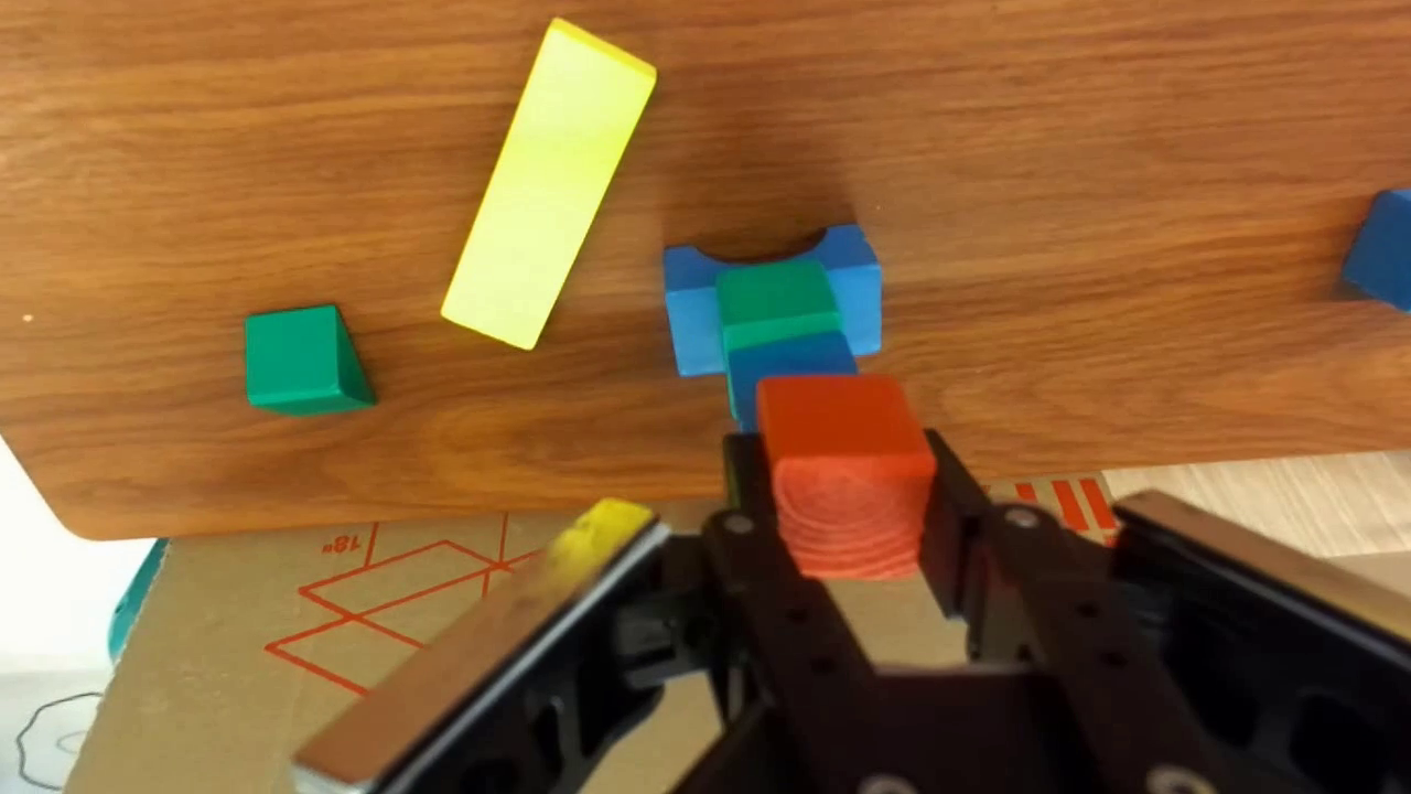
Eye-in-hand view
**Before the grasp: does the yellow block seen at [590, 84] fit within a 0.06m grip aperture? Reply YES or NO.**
YES

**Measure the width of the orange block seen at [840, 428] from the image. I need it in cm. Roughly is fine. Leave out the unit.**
3

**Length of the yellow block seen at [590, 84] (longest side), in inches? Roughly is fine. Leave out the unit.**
4

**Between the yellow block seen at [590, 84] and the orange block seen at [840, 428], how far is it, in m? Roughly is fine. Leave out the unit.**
0.12

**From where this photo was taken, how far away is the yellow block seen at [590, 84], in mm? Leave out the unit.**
210

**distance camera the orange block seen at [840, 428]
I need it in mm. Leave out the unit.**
157

